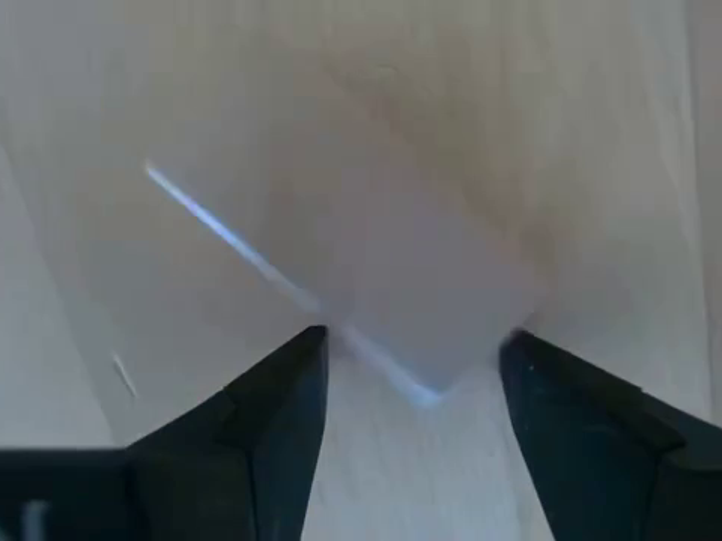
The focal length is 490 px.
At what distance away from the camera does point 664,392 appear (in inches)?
4.37

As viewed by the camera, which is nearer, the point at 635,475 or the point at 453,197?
the point at 635,475

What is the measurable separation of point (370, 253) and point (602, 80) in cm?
5.8

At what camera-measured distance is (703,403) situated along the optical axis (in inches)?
4.38

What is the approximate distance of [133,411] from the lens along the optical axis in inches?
4.58

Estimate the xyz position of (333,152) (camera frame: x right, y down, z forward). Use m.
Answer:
(-0.006, -0.024, 0.100)

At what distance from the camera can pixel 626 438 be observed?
2.45 inches

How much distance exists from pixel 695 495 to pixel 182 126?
103mm

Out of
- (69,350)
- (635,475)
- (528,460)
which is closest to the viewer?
(635,475)

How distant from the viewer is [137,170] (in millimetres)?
102

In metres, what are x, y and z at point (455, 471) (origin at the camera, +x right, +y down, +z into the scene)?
(0.023, 0.049, 0.118)

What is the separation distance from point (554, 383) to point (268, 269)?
6.2 centimetres

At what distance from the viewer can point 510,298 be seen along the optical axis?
10.7 centimetres

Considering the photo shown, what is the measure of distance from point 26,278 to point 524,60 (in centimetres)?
11.7

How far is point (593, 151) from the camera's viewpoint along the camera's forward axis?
0.323ft

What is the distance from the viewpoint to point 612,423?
65 mm

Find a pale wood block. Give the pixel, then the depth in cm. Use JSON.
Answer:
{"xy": [426, 293], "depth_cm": 10.7}

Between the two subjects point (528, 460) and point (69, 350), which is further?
point (69, 350)
